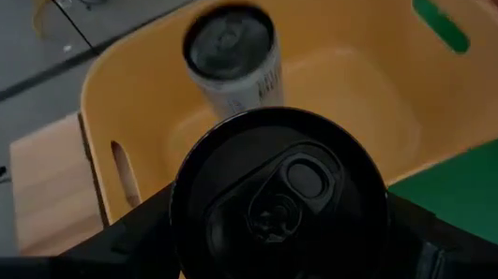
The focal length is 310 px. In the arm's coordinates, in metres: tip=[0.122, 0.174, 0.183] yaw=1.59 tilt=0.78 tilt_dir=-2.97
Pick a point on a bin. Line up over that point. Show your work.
Bin: at (428, 95)
Spot straight below the gripper: (260, 195)
Error right in the picture ≈ 0.141 m
Error up in the picture ≈ 0.117 m
Picture right, in the arm's axes = (cos(yaw), sin(yaw)) = (cos(1.59), sin(1.59)) = (-0.019, 1.000)
Picture up, in the arm's axes = (-sin(yaw), cos(yaw)) = (-1.000, -0.019)
Move = error right × picture right + error up × picture up = 0.141 × (-0.019, 1.000) + 0.117 × (-1.000, -0.019) = (-0.120, 0.139) m
New position = tip + move = (0.122, 0.174) + (-0.120, 0.139) = (0.002, 0.313) m
Distance to move = √((-0.120)² + 0.139²) = 0.184 m
Lined up before the move (within 0.02 m)? 0.184 ≥ 0.02, so no
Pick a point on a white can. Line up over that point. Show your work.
White can: at (232, 51)
Spot straight below the gripper: (260, 195)
Error right in the picture ≈ -0.014 m
Error up in the picture ≈ 0.087 m
Picture right, in the arm's axes = (cos(yaw), sin(yaw)) = (cos(1.59), sin(1.59)) = (-0.019, 1.000)
Picture up, in the arm's axes = (-sin(yaw), cos(yaw)) = (-1.000, -0.019)
Move = error right × picture right + error up × picture up = -0.014 × (-0.019, 1.000) + 0.087 × (-1.000, -0.019) = (-0.087, -0.016) m
New position = tip + move = (0.122, 0.174) + (-0.087, -0.016) = (0.035, 0.158) m
Distance to move = √((-0.087)² + (-0.016)²) = 0.088 m
Lined up before the move (within 0.02 m)? 0.088 ≥ 0.02, so no
